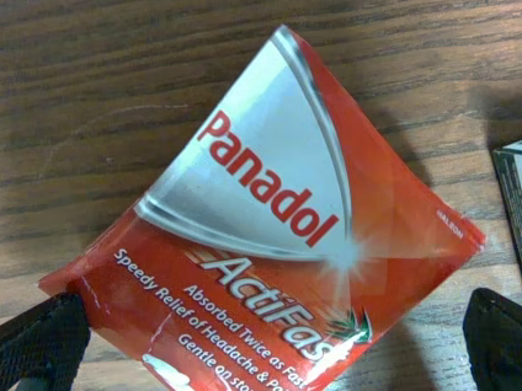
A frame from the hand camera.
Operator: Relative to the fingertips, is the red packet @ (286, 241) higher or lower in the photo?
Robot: The red packet @ (286, 241) is higher in the photo.
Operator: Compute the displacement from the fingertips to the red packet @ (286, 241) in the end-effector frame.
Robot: To touch the red packet @ (286, 241), the robot must shift its gripper 5 mm right, 17 mm up and 4 mm forward.
